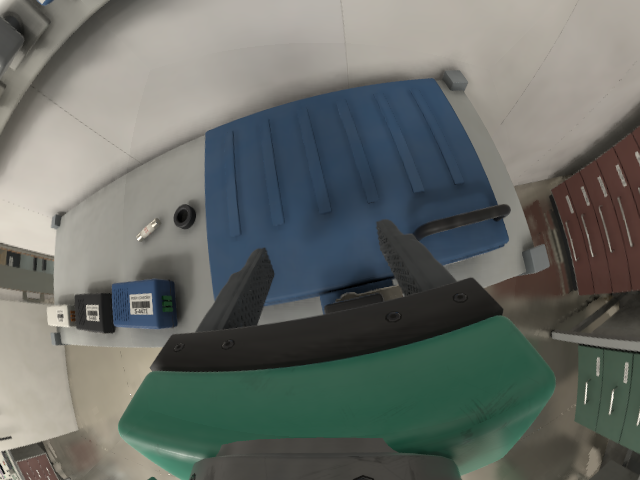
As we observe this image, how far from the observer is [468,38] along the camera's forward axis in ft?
0.82

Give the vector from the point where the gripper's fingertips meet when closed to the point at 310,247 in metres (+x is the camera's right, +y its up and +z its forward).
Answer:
(-0.011, 0.000, 0.038)

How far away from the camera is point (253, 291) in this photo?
14.1 cm

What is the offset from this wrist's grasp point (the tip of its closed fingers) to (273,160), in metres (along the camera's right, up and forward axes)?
(-0.050, 0.088, 0.060)

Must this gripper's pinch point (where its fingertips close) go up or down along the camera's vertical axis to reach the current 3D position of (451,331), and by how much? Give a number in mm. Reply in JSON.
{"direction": "down", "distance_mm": 16}

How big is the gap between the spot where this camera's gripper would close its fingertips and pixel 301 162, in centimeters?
10.4

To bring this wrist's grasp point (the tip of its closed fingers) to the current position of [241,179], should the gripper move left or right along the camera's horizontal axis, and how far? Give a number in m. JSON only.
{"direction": "left", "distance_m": 0.085}

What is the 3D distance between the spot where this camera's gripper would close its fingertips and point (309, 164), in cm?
9.8

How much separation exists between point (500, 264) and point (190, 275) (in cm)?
41.8

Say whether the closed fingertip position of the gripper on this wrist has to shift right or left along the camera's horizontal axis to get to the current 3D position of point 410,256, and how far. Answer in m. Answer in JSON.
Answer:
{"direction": "right", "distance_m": 0.041}

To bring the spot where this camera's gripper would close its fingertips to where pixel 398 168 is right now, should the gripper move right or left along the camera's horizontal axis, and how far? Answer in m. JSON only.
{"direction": "right", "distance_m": 0.073}

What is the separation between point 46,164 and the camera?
0.865 ft

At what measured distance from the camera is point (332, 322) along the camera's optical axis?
0.231 ft

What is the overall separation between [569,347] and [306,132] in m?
1.66

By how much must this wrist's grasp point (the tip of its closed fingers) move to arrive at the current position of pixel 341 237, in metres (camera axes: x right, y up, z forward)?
(0.017, 0.009, 0.036)

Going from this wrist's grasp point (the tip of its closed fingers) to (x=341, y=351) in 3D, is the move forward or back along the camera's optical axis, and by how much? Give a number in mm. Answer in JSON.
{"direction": "back", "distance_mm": 127}

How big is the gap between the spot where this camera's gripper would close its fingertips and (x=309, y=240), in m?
0.04

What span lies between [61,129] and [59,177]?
0.16 meters

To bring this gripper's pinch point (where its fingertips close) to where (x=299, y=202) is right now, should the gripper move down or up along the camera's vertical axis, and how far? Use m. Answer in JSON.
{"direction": "up", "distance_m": 0.042}

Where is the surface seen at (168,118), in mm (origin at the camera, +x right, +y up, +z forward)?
(-244, 196, 321)
